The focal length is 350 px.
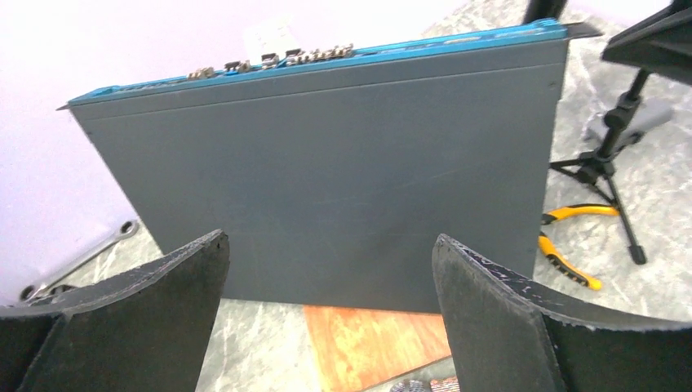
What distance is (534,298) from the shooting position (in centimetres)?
8.2

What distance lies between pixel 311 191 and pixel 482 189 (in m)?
0.156

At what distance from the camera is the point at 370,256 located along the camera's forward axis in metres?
0.375

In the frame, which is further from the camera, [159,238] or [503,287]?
[159,238]

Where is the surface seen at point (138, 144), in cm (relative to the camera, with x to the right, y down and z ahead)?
(-21.3, -5.6, 36.0)

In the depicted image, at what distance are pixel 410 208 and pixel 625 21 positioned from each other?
2.043ft

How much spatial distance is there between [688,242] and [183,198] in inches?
22.75

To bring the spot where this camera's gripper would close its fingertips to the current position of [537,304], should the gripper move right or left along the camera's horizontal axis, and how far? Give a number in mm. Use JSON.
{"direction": "right", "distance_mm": 48}

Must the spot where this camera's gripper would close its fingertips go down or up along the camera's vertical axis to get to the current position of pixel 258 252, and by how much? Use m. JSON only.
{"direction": "down", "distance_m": 0.047}

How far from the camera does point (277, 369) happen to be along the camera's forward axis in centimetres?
44.6

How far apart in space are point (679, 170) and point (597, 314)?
542 mm

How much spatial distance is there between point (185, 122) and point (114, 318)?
0.290 m

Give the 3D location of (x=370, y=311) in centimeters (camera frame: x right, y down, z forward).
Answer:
(3.1, 14.2, 44.3)

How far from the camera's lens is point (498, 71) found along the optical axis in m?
0.242

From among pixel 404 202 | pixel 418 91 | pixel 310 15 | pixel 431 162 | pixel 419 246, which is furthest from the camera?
pixel 310 15

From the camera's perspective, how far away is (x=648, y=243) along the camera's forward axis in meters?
0.412

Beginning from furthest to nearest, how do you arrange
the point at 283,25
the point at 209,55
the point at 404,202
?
1. the point at 209,55
2. the point at 283,25
3. the point at 404,202

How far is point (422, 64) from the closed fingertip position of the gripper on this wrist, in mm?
164

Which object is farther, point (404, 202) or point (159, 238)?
point (159, 238)

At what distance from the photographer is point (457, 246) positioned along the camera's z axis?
0.124 meters

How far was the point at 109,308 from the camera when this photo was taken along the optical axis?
0.239 ft

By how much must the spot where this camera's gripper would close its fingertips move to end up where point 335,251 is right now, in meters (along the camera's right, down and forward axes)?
(-0.004, 0.041, 0.234)

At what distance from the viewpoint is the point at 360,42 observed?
690 millimetres

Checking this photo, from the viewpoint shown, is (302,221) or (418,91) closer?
(418,91)

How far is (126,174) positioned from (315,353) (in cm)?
30.4

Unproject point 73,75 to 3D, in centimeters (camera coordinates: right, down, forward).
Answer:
(-37.5, -16.9, 48.1)

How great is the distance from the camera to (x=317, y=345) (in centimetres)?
43.7
